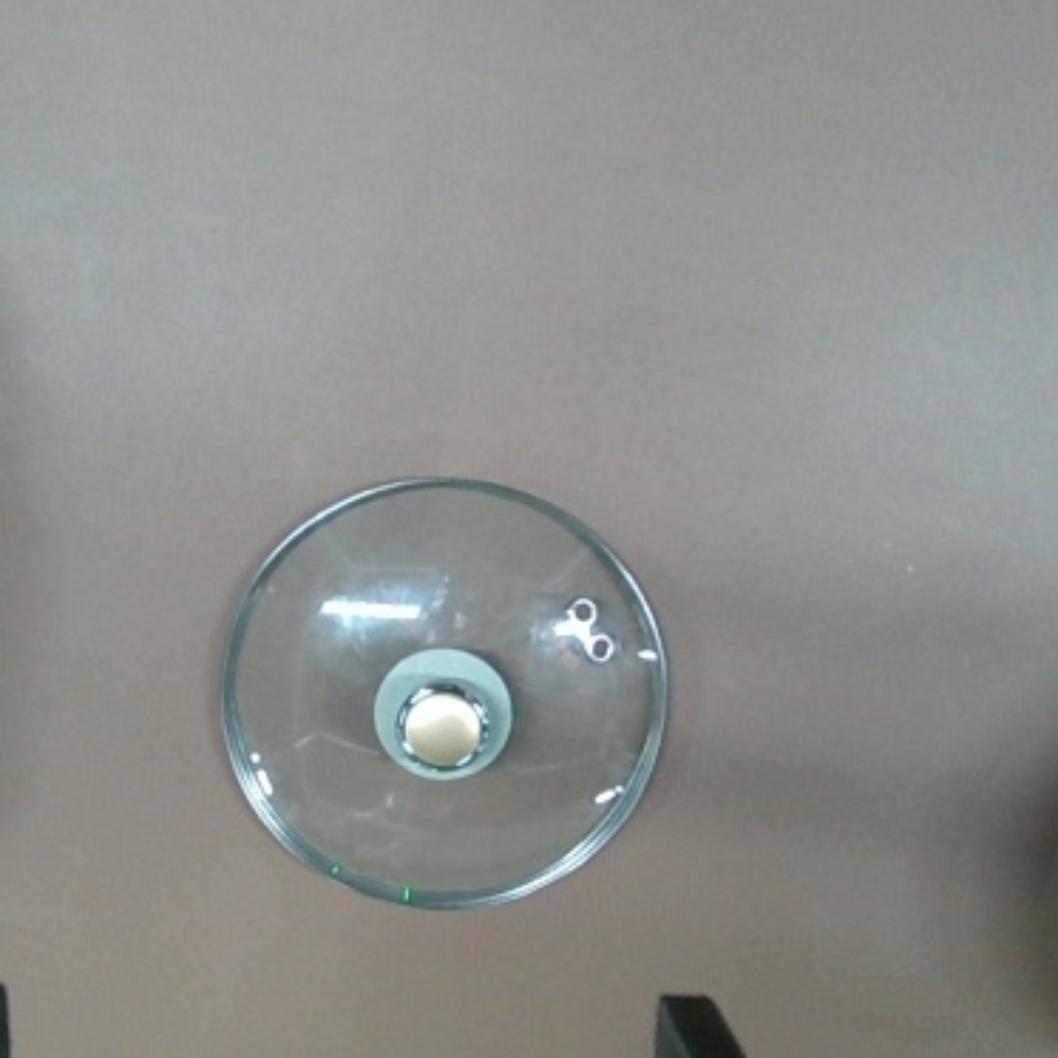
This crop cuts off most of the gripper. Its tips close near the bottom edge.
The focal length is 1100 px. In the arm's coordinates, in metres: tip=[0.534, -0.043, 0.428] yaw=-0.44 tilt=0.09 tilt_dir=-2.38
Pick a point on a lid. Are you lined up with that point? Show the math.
Lid: pixel (446, 690)
Where the gripper would land: (411, 614)
Offset right in the picture ≈ 0.018 m
Offset up in the picture ≈ -0.032 m
Picture right, in the arm's axes = (cos(yaw), sin(yaw)) = (cos(-0.44), sin(-0.44)) = (0.905, -0.426)
Picture up, in the arm's axes = (-sin(yaw), cos(yaw)) = (0.426, 0.905)
Move = offset right × picture right + offset up × picture up = 0.018 × (0.905, -0.426) + (-0.032) × (0.426, 0.905) = (0.003, -0.037) m
Target = tip + move = (0.534, -0.043) + (0.003, -0.037) = (0.537, -0.080) m
Length of the move = √(0.003² + (-0.037)²) = 0.037 m
Lined up (within 0.02 m)? 0.037 ≥ 0.02, so no
